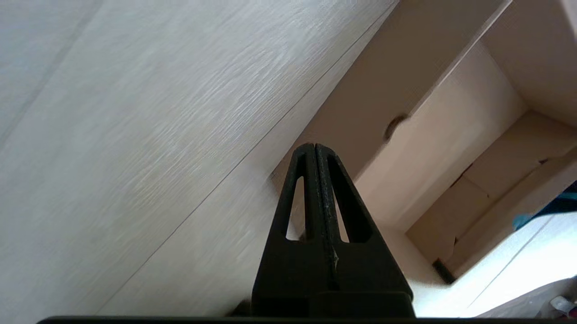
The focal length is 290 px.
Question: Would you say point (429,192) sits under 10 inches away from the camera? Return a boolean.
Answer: False

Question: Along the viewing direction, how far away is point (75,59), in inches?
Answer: ~10 inches

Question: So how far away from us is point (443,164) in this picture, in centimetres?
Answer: ~43 centimetres

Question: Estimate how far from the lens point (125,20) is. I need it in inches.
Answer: ~10 inches

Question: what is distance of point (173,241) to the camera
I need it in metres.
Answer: ~0.39 metres

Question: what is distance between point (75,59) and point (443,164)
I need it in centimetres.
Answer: ~46 centimetres

